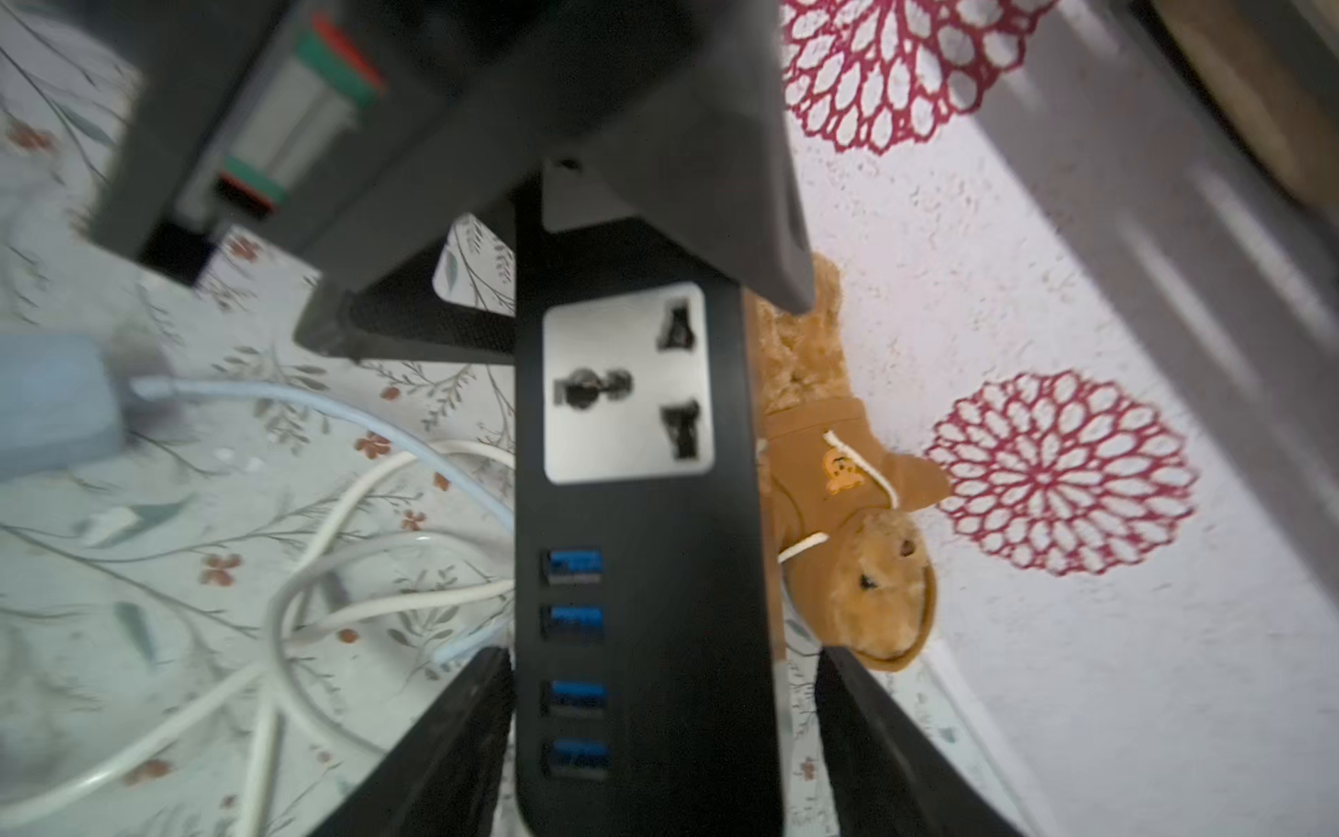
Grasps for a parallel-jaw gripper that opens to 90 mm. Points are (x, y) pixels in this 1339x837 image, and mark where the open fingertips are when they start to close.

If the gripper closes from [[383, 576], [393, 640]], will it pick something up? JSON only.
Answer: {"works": true}

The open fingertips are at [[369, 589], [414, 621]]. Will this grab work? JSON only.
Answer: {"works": false, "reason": "slips"}

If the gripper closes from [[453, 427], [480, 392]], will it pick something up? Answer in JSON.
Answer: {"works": false, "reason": "misses"}

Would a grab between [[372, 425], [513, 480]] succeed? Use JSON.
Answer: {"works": false, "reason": "slips"}

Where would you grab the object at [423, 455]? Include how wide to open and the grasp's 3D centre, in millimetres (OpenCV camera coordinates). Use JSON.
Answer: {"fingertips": [[415, 489], [448, 433]], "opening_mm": 38, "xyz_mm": [-134, 27, 272]}

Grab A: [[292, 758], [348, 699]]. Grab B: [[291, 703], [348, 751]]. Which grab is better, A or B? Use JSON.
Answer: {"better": "A", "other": "slips"}

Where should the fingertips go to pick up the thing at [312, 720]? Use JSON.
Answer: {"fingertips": [[284, 769], [351, 690]]}

